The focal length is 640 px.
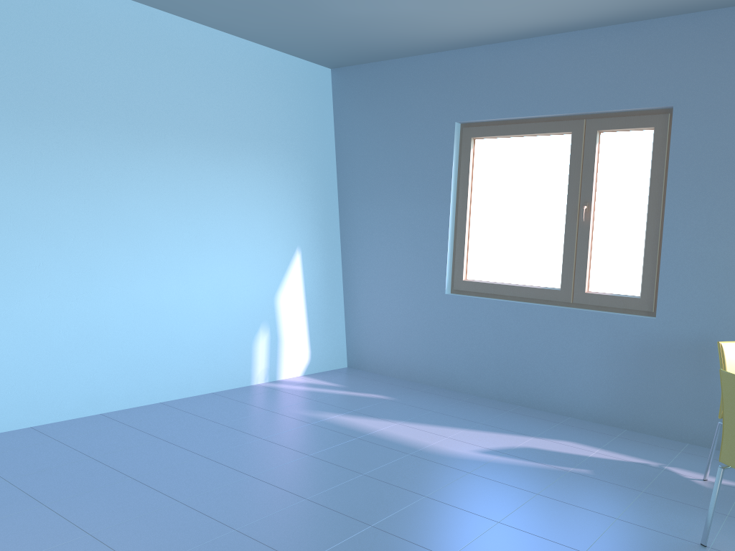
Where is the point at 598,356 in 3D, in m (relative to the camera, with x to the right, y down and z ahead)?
(1.47, 0.52, 4.05)

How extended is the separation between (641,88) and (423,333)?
2244mm

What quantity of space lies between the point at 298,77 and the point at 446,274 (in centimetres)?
196

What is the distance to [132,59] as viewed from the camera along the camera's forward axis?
12.8 ft

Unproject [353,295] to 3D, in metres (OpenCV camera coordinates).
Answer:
(-0.12, 0.17, 5.29)

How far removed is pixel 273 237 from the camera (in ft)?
15.6

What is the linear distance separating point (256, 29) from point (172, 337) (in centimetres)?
217

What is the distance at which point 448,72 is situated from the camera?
184 inches

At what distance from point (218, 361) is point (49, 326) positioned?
3.85 feet

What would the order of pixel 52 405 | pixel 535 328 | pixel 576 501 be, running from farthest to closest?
pixel 535 328 → pixel 52 405 → pixel 576 501

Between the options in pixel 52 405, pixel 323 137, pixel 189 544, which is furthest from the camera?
pixel 323 137

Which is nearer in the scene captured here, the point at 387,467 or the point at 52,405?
the point at 387,467

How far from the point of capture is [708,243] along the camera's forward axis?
3.65 meters

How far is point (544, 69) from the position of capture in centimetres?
422

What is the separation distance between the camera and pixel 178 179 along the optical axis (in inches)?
163

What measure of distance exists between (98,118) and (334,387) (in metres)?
2.38

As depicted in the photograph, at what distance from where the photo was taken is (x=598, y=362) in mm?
4053

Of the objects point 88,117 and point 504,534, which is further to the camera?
point 88,117

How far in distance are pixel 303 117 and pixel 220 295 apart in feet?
5.45

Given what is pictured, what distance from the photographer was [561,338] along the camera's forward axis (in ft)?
13.8

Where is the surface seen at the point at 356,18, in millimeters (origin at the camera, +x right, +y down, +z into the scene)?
(-71, -1639, 4056)

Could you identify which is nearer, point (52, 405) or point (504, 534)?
point (504, 534)

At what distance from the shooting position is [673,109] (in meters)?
3.75
